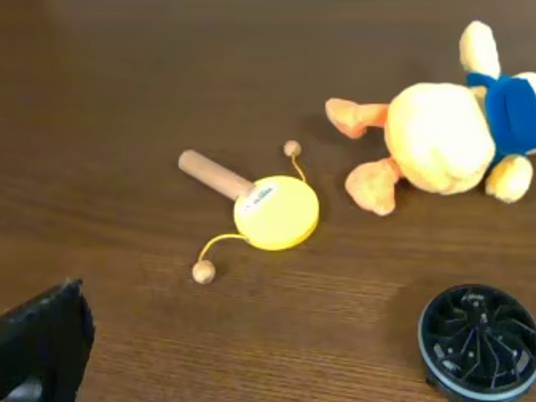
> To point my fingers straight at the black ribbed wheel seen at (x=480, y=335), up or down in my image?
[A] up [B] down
B
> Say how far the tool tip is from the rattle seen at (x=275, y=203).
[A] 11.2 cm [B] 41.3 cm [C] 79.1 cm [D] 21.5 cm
D
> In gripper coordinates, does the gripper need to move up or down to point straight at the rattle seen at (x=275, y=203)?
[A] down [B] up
A
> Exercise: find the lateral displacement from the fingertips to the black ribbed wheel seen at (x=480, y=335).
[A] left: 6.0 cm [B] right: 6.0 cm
B
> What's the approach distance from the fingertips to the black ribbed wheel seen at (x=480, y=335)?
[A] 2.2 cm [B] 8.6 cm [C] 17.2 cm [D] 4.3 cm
B
